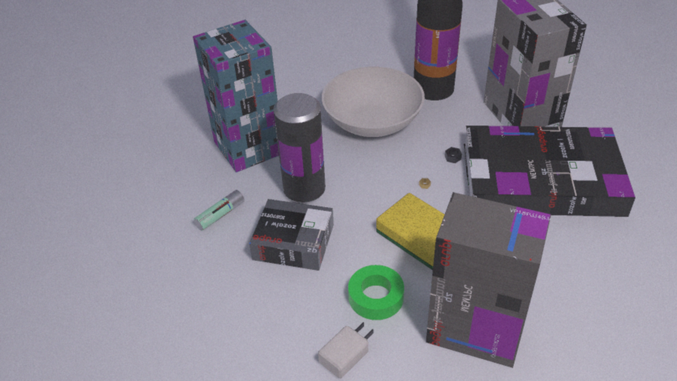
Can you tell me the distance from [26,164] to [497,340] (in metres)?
0.65

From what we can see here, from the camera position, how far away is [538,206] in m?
0.83

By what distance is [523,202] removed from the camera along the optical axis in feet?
2.71

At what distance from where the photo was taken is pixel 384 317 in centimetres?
73.8

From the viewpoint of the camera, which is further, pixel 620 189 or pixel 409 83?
pixel 409 83

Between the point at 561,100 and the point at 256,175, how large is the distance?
0.41 meters

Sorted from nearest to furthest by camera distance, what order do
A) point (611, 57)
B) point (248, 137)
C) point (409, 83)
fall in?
point (248, 137), point (409, 83), point (611, 57)

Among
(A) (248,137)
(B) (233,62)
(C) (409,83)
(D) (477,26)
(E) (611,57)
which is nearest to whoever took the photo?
(B) (233,62)

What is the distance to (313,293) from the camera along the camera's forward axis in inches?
30.19

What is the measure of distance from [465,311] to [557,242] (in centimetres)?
20.7

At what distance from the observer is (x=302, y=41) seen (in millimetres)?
1126

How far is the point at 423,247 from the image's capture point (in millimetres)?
777

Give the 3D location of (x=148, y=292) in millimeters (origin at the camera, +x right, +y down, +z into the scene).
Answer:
(-210, 113, 775)

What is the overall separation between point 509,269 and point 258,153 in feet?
1.36

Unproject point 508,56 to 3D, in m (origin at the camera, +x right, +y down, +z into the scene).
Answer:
(0.217, -0.171, 0.897)

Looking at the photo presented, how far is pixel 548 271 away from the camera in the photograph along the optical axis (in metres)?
0.78

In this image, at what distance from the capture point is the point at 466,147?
0.92 m

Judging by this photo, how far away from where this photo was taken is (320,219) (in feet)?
2.64

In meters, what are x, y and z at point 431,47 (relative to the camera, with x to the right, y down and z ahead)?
(0.125, -0.193, 0.946)

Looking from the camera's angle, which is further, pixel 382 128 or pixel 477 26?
pixel 477 26

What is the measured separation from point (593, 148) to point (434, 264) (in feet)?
1.17

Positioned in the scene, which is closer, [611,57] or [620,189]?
[620,189]

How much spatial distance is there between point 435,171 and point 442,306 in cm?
27.1
